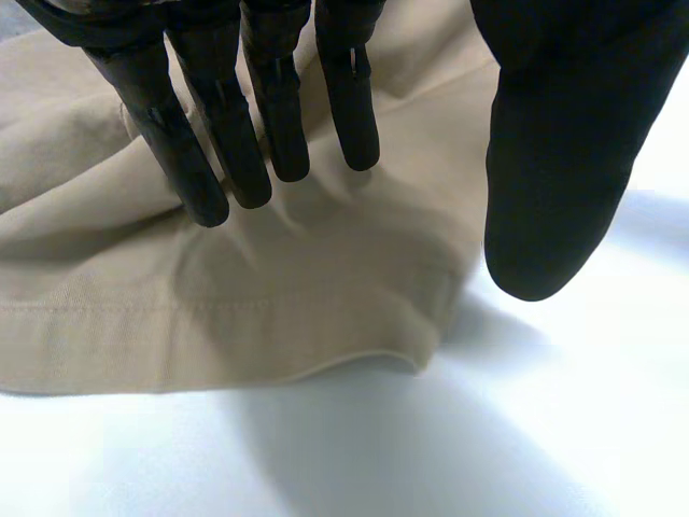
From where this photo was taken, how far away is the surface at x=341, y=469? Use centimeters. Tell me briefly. It's 12.7 cm away.
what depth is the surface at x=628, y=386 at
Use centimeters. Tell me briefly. Around 13.1 cm.
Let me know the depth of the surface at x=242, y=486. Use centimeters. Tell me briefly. Estimated at 12.7 cm.
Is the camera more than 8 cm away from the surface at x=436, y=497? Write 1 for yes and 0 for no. 1
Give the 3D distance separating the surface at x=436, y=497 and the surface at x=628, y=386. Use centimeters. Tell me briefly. Roughly 6.9 cm.
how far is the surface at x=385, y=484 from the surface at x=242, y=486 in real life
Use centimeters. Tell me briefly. Estimated: 4.3 cm.
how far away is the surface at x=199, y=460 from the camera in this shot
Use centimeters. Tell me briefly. It's 13.2 cm away.
